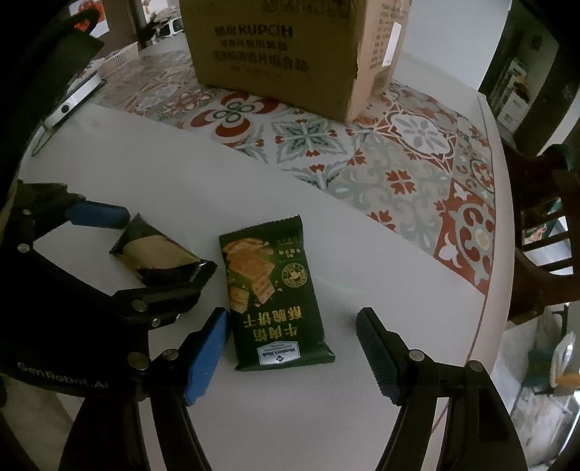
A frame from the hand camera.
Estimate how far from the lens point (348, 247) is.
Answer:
The camera is 13.9 centimeters from point (348, 247).
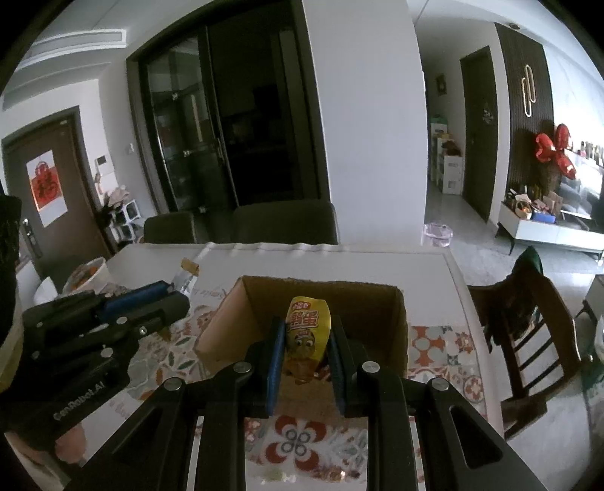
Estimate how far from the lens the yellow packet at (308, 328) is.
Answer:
The camera is 10.2 centimeters from the yellow packet at (308, 328).
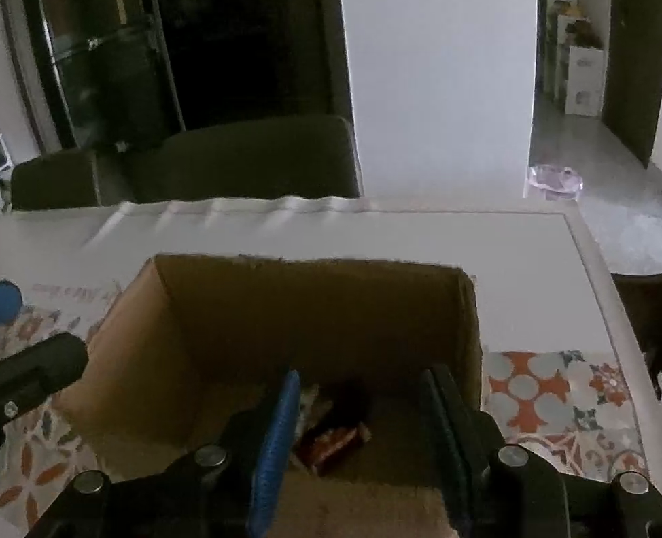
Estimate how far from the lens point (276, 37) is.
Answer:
The camera is 135.2 centimeters from point (276, 37).
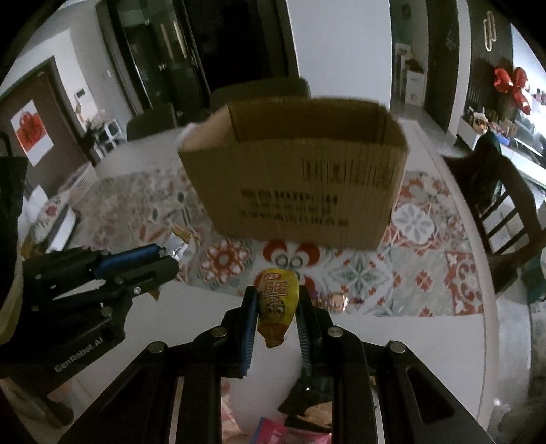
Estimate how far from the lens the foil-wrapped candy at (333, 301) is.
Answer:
The camera is 21.1 centimeters from the foil-wrapped candy at (333, 301).
